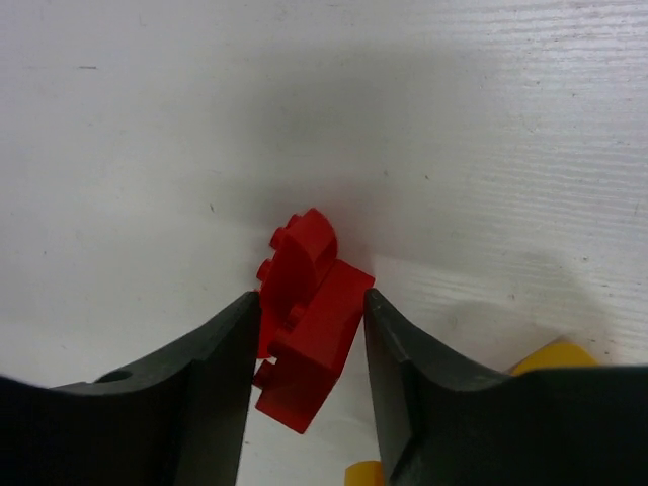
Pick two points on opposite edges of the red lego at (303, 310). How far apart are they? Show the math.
True span ≈ 7.3 cm
Opposite edges: (267, 414), (332, 231)
Span in pixels = √((332 − 267)² + (414 − 231)²) = 194 px
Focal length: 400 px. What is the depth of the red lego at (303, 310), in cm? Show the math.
Distance = focal length × true span / span in pixels = 400 × 7.3 / 194 = 15.1 cm
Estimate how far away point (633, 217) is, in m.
0.136
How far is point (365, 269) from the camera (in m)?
0.173
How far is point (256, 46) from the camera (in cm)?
15.1
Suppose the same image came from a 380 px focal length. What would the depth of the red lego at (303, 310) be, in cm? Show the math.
Distance = focal length × true span / span in pixels = 380 × 7.3 / 194 = 14.3 cm
